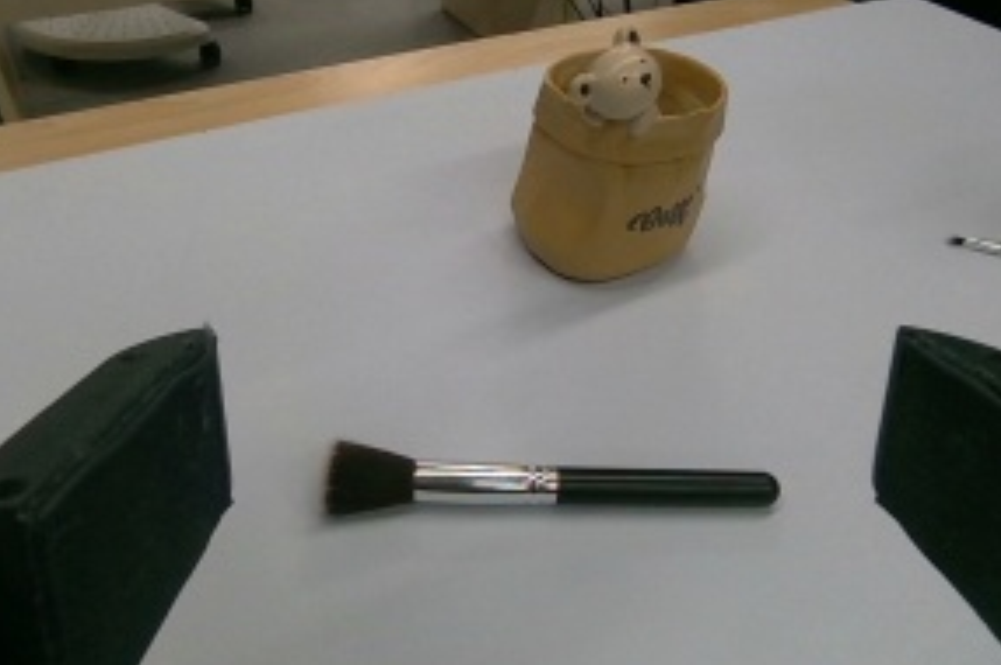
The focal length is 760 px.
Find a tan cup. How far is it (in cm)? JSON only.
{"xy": [610, 190], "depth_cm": 30.2}
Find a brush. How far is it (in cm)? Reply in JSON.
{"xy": [376, 477], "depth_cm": 24.0}
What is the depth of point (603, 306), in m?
0.323
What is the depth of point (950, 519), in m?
0.082
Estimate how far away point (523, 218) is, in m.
0.335
